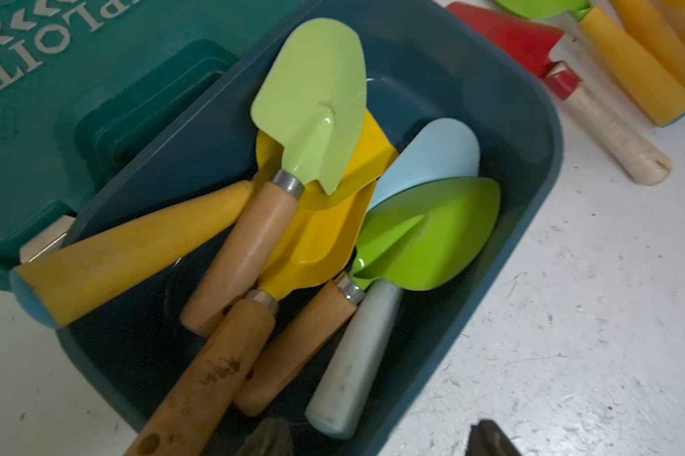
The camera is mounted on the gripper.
Which way must the camera pan, right or left, for the red shovel near x=526, y=40 to arrive at the middle of the frame?
Answer: right
Right or left: which direction should I push the red shovel near x=526, y=40 to close its gap with the photo's centre line?
Answer: left
